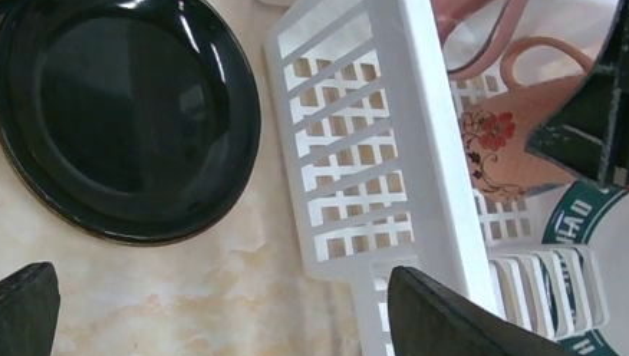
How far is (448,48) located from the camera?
0.418 m

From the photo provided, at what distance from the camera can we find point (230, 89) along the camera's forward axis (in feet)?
1.150

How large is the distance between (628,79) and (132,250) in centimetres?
26.4

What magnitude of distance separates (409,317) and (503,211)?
0.387 m

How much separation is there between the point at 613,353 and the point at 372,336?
0.251 meters

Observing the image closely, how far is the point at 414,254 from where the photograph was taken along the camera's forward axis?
0.292 metres

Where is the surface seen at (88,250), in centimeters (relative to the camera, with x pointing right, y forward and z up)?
(-11.4, 30.0, -3.7)

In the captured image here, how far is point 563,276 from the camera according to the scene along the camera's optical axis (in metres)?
0.458

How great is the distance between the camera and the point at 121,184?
0.308 metres

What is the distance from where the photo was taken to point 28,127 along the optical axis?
0.276m

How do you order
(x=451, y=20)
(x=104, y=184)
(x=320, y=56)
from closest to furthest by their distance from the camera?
1. (x=104, y=184)
2. (x=320, y=56)
3. (x=451, y=20)

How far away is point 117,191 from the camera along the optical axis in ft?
0.998

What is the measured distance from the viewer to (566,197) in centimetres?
49.0

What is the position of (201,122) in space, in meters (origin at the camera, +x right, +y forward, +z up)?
(-0.064, 0.347, 0.031)

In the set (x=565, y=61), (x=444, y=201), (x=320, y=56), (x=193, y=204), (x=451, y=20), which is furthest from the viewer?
(x=565, y=61)

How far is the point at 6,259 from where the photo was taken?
273mm

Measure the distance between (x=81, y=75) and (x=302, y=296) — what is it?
0.596 ft

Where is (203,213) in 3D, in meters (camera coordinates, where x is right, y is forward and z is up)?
(-0.060, 0.324, -0.019)

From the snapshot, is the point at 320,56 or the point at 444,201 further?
the point at 320,56

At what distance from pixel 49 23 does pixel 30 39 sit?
15 millimetres

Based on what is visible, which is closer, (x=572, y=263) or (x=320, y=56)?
(x=320, y=56)

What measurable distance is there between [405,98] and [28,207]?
0.604 feet
